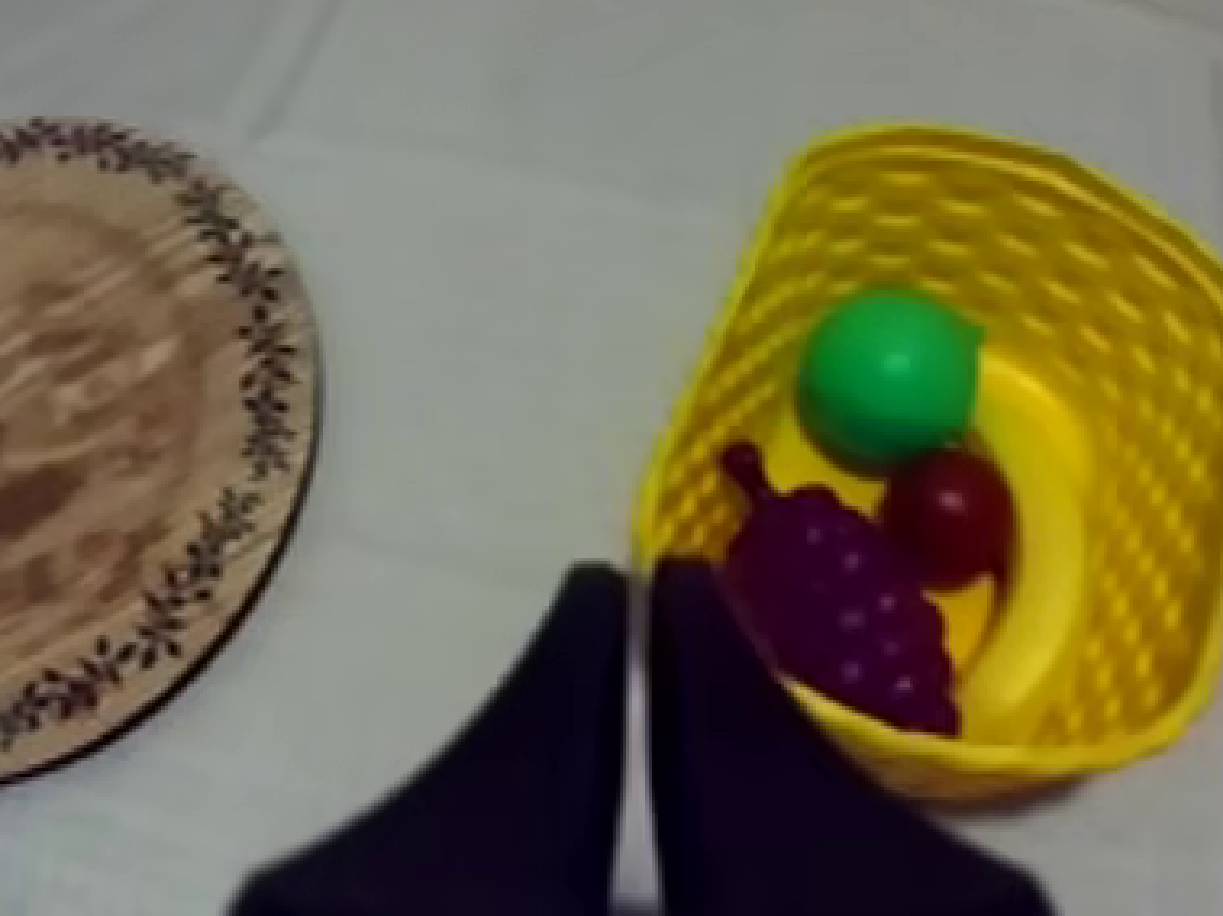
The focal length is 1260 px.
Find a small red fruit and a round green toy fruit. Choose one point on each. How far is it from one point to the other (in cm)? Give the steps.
Small red fruit: pixel (953, 511), depth ≈ 41.7 cm
Round green toy fruit: pixel (889, 375), depth ≈ 42.5 cm
Offset across the image ≈ 5.1 cm
Depth offset = 42.5 - 41.7 = 0.8 cm
Total distance = √(offset across the image² + depth offset²) = √(5.1² + 0.8²) = 5.2 cm
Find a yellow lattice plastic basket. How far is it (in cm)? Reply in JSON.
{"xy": [1169, 398], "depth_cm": 43.8}
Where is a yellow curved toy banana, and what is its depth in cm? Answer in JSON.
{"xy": [1060, 524], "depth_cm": 45.0}
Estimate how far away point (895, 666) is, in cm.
36.9
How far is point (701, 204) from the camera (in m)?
0.531
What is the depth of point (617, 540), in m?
0.446
